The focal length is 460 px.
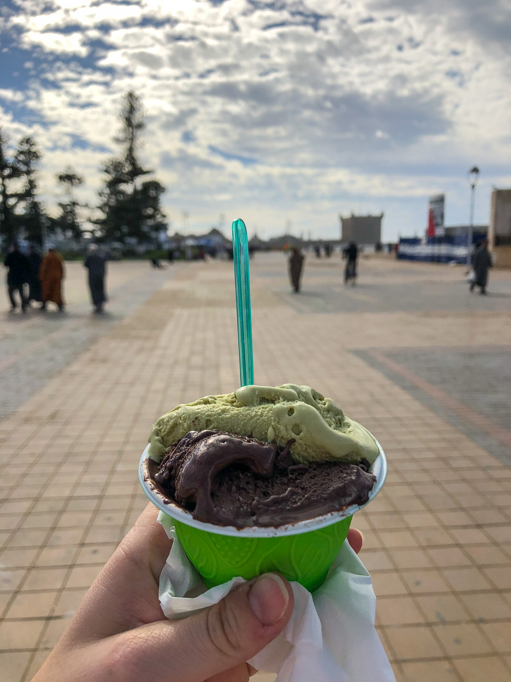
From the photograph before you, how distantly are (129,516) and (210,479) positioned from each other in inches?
94.3

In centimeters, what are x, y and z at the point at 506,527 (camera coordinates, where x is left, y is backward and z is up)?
(-168, -308, -125)

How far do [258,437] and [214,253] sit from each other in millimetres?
49903

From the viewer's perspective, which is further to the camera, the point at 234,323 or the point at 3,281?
the point at 3,281

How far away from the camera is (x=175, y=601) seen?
1258mm

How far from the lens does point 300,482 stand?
46.3 inches

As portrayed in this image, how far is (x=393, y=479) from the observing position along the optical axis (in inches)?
145

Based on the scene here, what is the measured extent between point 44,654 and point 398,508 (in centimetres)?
233

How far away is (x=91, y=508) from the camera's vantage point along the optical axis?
3.32 meters

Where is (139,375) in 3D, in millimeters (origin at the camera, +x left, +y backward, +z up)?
(1654, -6555, -489)

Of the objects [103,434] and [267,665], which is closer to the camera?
[267,665]

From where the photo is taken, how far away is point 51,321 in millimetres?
11219

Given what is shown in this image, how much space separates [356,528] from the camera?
313 cm

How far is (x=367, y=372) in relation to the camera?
6488 mm

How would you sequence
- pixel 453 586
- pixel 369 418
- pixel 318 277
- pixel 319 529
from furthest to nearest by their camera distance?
pixel 318 277 → pixel 369 418 → pixel 453 586 → pixel 319 529

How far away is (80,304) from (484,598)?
13615mm

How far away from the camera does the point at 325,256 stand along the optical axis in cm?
4762

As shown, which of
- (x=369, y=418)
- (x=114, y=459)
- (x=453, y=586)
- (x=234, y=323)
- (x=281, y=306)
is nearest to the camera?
(x=453, y=586)

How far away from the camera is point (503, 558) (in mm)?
2801

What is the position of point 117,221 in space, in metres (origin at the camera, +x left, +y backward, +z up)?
(15.95, -53.06, 13.72)

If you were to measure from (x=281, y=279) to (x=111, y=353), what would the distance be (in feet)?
49.2

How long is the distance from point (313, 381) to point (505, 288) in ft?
44.0

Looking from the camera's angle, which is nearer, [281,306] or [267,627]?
[267,627]
